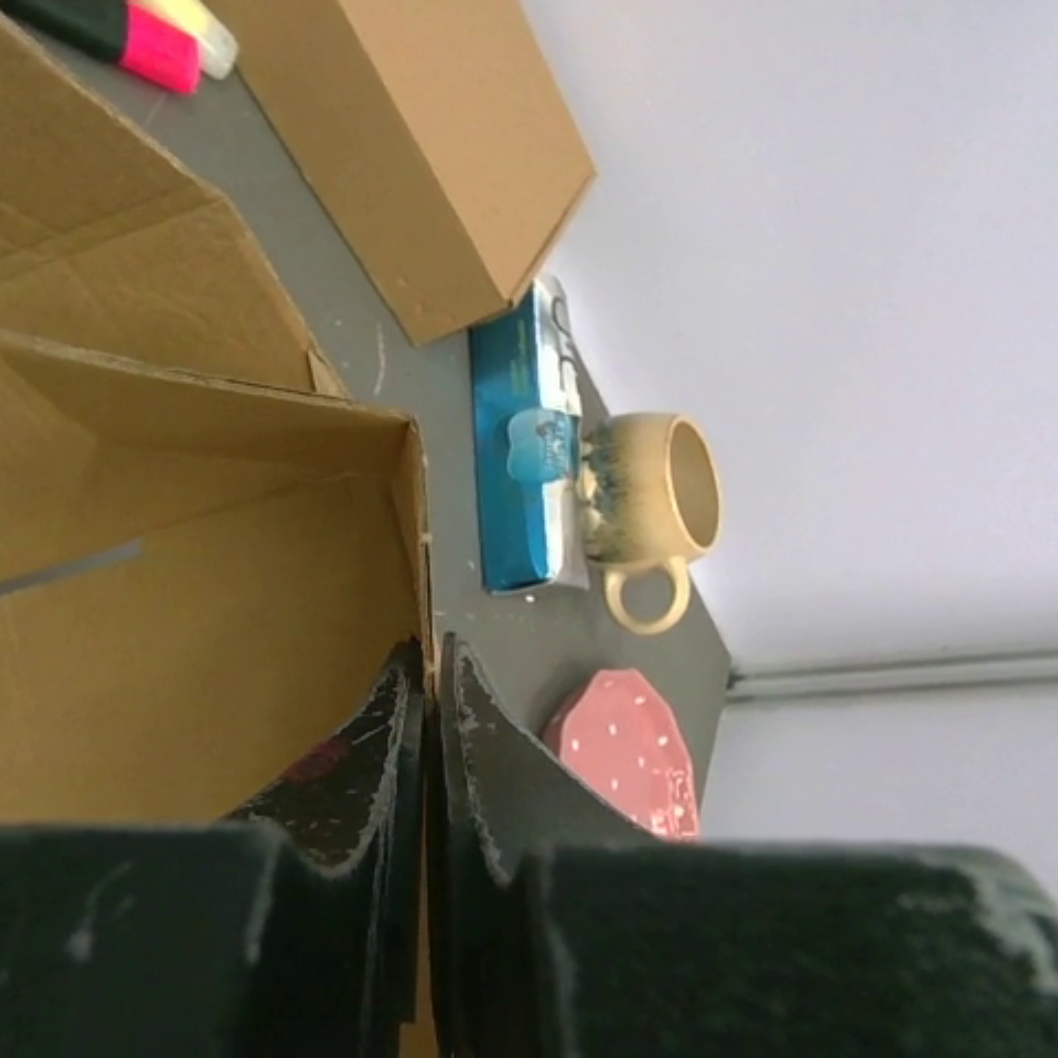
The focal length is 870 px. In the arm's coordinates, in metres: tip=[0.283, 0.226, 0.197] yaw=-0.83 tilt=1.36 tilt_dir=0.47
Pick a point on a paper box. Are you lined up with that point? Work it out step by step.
Paper box: at (422, 115)
Where the gripper would land if lowered straight down: (182, 696)
Gap right in the image ≈ 0.119 m
Gap up in the image ≈ 0.291 m
Image right, in the arm's axes = (cos(yaw), sin(yaw)) = (cos(-0.83), sin(-0.83)) = (0.675, -0.738)
Image up, in the arm's axes = (-sin(yaw), cos(yaw)) = (0.738, 0.675)
Move = gap right × image right + gap up × image up = 0.119 × (0.675, -0.738) + 0.291 × (0.738, 0.675) = (0.295, 0.109) m
Goal = tip + move = (0.283, 0.226) + (0.295, 0.109) = (0.578, 0.335) m
Length of the move = √(0.295² + 0.109²) = 0.314 m
Lined up (within 0.02 m)? 0.314 ≥ 0.02, so no
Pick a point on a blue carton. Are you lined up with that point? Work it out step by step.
Blue carton: at (525, 351)
Where the gripper would land if lowered straight down: (182, 696)
Gap right in the image ≈ 0.249 m
Gap up in the image ≈ 0.240 m
Image right, in the arm's axes = (cos(yaw), sin(yaw)) = (cos(-0.83), sin(-0.83)) = (0.675, -0.738)
Image up, in the arm's axes = (-sin(yaw), cos(yaw)) = (0.738, 0.675)
Move = gap right × image right + gap up × image up = 0.249 × (0.675, -0.738) + 0.240 × (0.738, 0.675) = (0.345, -0.022) m
Goal = tip + move = (0.283, 0.226) + (0.345, -0.022) = (0.628, 0.204) m
Length of the move = √(0.345² + (-0.022)²) = 0.346 m
Lined up (within 0.02 m)? 0.346 ≥ 0.02, so no
